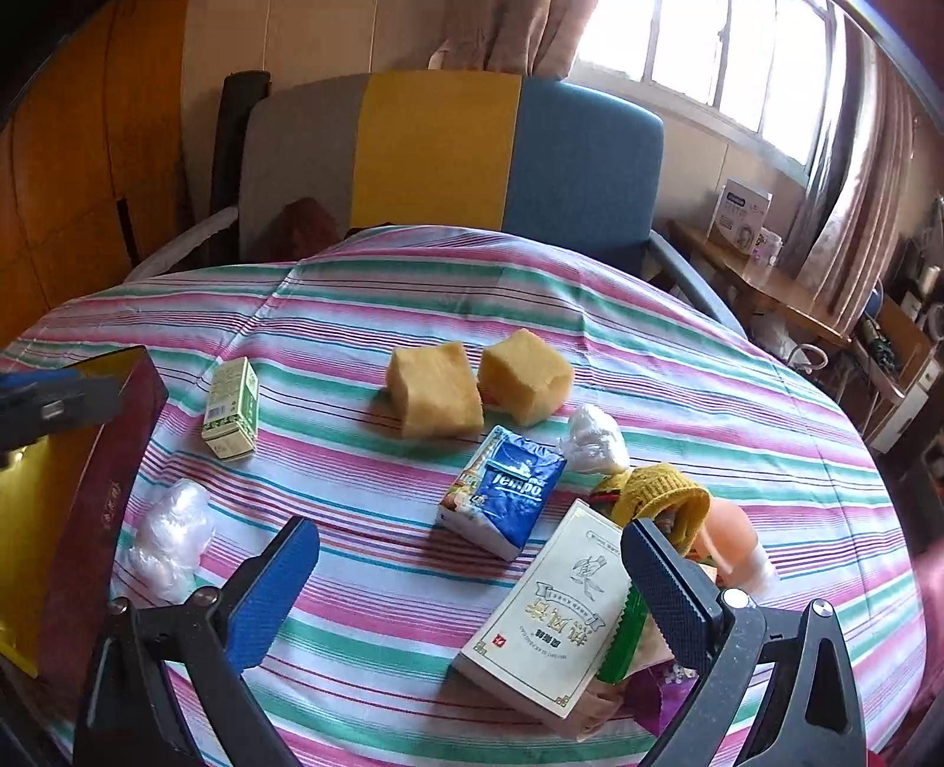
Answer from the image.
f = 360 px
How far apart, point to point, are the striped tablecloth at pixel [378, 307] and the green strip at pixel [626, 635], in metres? 0.352 m
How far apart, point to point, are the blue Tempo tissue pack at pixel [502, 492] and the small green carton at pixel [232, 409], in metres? 0.179 m
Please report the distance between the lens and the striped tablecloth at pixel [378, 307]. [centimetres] 36.0 cm
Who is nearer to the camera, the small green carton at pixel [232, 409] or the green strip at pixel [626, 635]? the green strip
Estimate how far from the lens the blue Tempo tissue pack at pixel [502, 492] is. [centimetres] 19.8 cm
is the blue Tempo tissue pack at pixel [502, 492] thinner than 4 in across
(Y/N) Y
